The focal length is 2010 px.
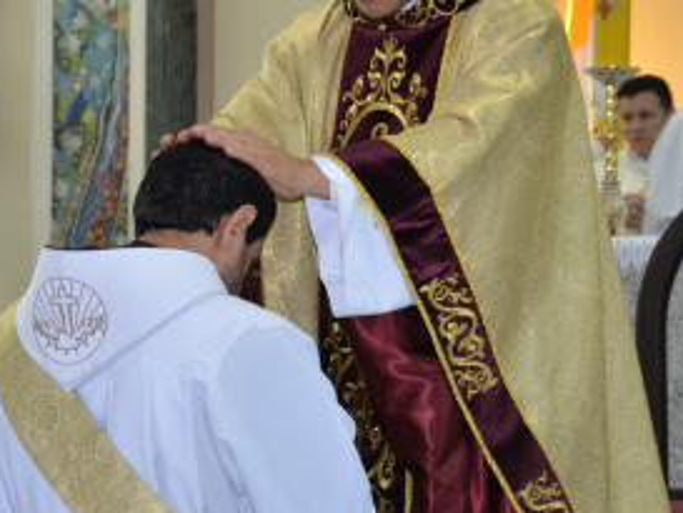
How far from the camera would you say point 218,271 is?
2436 mm

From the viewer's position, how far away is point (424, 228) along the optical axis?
2880mm

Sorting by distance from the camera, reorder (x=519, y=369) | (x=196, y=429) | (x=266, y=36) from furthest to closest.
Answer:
(x=266, y=36) → (x=519, y=369) → (x=196, y=429)

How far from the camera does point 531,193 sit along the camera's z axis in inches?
117

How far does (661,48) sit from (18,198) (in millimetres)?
3170

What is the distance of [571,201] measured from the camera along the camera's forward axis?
301 cm

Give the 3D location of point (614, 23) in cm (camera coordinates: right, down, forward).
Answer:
(67, -57, 494)

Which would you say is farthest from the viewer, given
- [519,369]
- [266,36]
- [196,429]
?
[266,36]

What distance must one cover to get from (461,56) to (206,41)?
5.29 metres

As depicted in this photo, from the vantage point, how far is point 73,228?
8.66 m

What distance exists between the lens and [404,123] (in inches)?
125

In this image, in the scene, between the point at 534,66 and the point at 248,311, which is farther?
the point at 534,66

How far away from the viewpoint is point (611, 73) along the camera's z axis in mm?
4971

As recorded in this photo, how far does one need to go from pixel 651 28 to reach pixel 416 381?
23.1 ft

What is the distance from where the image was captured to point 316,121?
3279 mm

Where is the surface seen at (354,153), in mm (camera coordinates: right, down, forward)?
(18, -146, 2860)

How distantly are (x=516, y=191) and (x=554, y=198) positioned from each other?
0.09 meters

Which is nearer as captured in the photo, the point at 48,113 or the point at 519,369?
the point at 519,369

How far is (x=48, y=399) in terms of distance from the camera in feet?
7.78

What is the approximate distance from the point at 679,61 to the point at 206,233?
7472mm

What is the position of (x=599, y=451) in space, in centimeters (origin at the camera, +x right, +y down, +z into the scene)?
(38, 28, 295)

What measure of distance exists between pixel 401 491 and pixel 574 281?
41 centimetres

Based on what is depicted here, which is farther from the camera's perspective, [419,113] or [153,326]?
[419,113]
